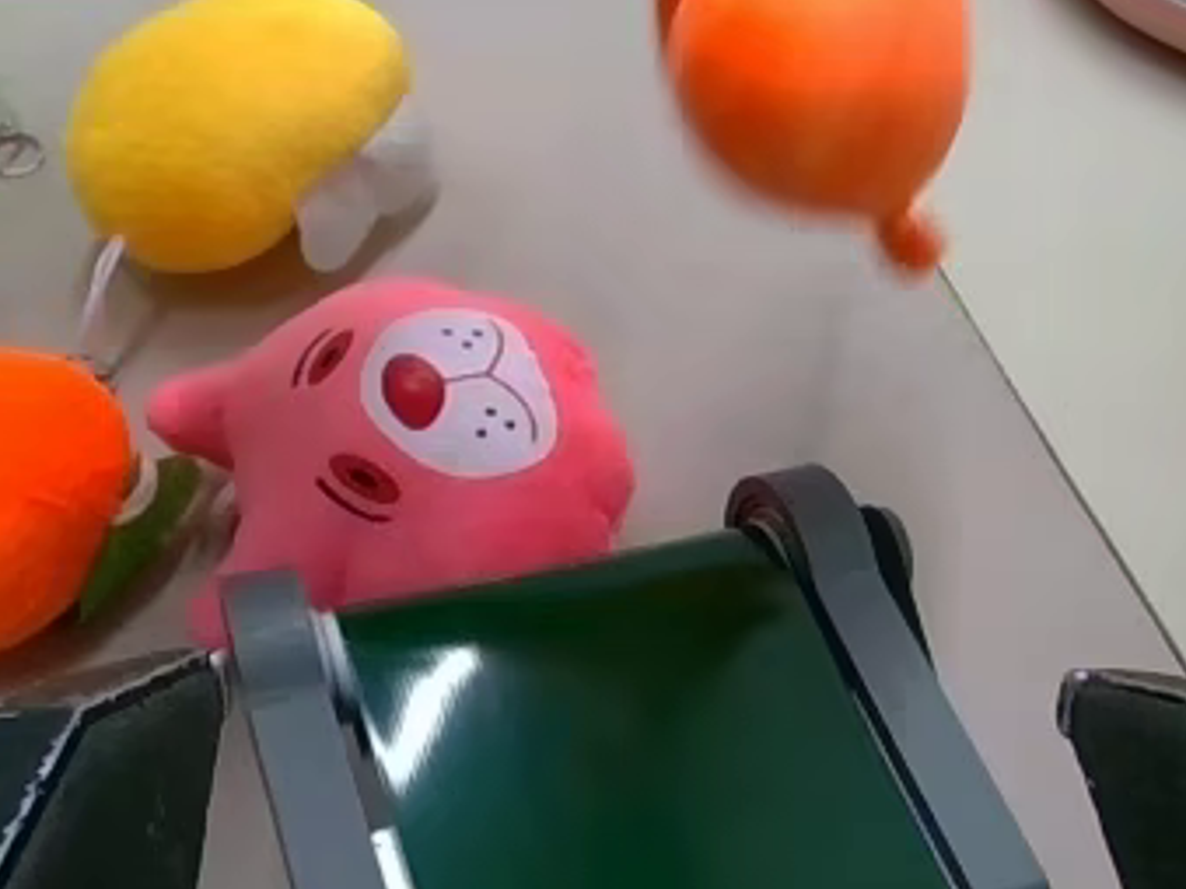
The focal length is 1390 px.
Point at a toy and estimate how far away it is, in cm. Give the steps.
Pixel: (418, 435)
Opposite edges: (234, 478), (599, 392)
Span in pixels = √((599 − 234)² + (478 − 392)²) = 375 px
Physical span ≈ 7.9 cm
Distance from the camera = focal length × physical span / span in pixels = 1390 × 7.9 / 375 = 29.3 cm
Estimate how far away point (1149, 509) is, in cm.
34.8
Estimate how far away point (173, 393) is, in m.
0.302
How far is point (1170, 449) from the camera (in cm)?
36.0
